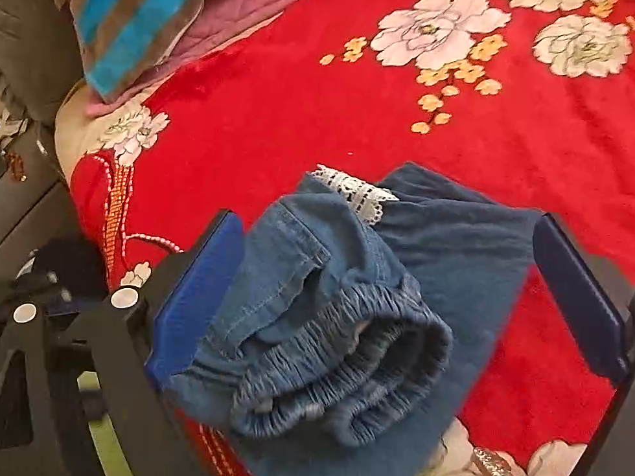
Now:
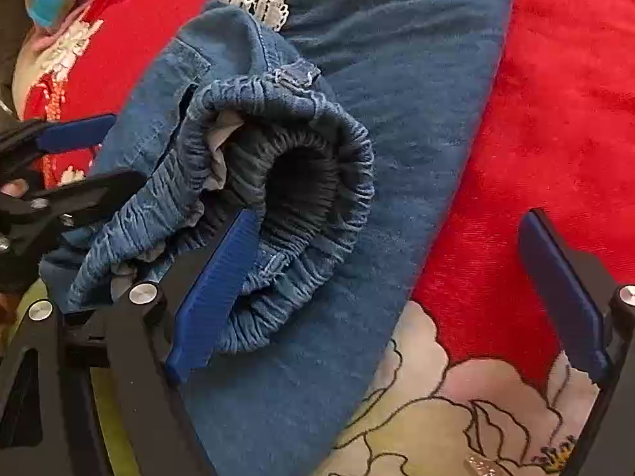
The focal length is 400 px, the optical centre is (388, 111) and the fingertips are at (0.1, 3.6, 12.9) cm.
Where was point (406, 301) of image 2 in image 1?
[453, 418]
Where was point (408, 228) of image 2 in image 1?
[461, 379]
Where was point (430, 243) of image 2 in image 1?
[472, 387]
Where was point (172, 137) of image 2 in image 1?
[297, 302]
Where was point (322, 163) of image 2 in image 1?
[415, 339]
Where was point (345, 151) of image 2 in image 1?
[434, 338]
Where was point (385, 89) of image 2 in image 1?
[452, 289]
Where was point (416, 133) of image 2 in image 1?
[472, 324]
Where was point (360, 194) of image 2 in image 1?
[441, 362]
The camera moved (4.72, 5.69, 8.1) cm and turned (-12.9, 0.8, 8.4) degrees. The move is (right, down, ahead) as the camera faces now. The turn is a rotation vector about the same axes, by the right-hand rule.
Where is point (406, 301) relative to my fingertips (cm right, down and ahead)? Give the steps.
Same point in image 1: (453, 418)
Lens distortion: too large to triangulate
Estimated depth ~ 11.2 cm
Right of the camera ~ 0.5 cm
Down from the camera ~ 5.8 cm
From the fingertips = (right, down, depth) - fingertips = (0.5, 5.8, 11.2) - (0.1, 3.6, 12.9) = (0.4, 2.2, -1.7) cm
Between the fingers? maybe
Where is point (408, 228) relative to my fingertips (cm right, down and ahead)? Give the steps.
Same point in image 1: (461, 379)
Lens distortion: too large to triangulate
Estimated depth ~ 12.4 cm
Right of the camera ~ 0.6 cm
Down from the camera ~ 3.8 cm
From the fingertips = (right, down, depth) - fingertips = (0.6, 3.8, 12.4) - (0.1, 3.6, 12.9) = (0.5, 0.2, -0.5) cm
Between the fingers? yes
